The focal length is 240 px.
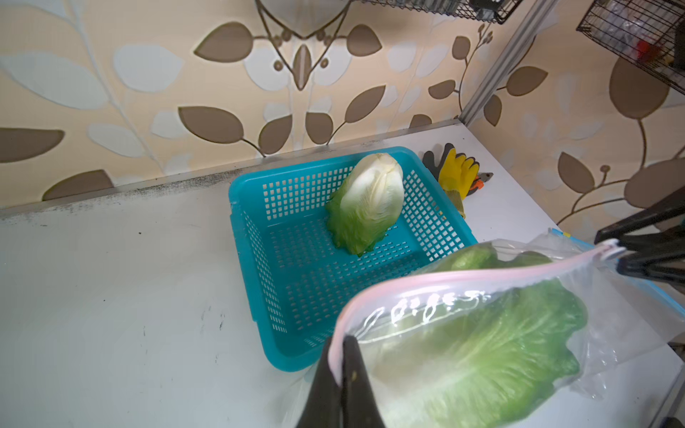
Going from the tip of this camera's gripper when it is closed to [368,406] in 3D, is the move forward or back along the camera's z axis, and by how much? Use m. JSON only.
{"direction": "back", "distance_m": 0.033}

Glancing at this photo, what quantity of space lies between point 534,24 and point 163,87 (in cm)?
82.4

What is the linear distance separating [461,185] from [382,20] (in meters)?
0.371

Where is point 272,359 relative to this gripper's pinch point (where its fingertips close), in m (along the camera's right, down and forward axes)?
(-0.074, 0.096, 0.159)

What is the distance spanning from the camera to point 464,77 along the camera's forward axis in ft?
2.177

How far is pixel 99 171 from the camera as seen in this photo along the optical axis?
40.2cm

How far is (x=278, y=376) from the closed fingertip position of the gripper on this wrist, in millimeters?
302

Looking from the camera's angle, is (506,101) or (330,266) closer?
(330,266)

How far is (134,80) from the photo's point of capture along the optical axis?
333mm

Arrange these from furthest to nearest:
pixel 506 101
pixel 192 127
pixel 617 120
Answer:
pixel 506 101, pixel 617 120, pixel 192 127

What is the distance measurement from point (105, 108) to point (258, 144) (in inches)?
9.23

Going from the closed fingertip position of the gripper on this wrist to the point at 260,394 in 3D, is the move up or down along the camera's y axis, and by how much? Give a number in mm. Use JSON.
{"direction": "down", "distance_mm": 177}

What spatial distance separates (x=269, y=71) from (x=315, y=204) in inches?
9.11

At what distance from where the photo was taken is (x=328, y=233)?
0.460 metres

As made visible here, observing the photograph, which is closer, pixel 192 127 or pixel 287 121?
pixel 192 127

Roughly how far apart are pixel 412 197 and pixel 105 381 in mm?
523

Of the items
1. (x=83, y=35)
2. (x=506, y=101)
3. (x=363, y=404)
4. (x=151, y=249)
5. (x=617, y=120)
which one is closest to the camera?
(x=363, y=404)

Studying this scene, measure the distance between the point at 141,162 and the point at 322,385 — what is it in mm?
515

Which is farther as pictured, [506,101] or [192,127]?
[506,101]

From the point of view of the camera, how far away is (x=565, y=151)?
24.53 inches

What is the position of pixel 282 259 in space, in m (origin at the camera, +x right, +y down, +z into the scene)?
(-0.102, 0.076, 0.414)

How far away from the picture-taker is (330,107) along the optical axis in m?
0.526

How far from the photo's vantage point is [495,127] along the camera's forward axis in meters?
0.754

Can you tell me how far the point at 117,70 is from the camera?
317 millimetres

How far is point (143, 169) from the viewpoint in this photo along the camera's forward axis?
435 mm

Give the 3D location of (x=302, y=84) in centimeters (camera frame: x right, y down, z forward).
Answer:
(-7.6, -23.0, 45.5)

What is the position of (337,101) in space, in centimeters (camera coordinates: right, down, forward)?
(-0.9, -22.9, 52.1)
